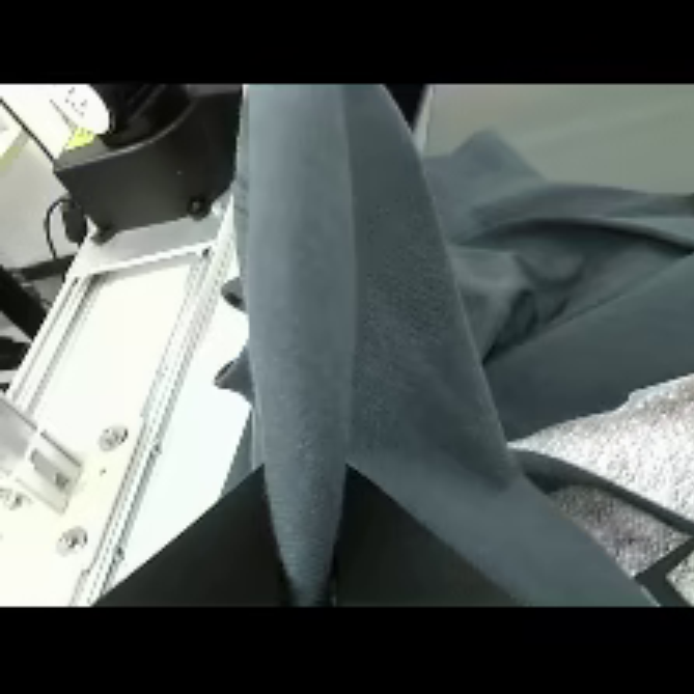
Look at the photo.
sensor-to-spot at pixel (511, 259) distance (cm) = 40.7
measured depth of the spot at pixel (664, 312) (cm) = 34.9
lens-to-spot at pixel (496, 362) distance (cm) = 37.3
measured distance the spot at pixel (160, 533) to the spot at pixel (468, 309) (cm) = 21.5
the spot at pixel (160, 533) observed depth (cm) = 40.3
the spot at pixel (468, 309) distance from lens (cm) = 38.5
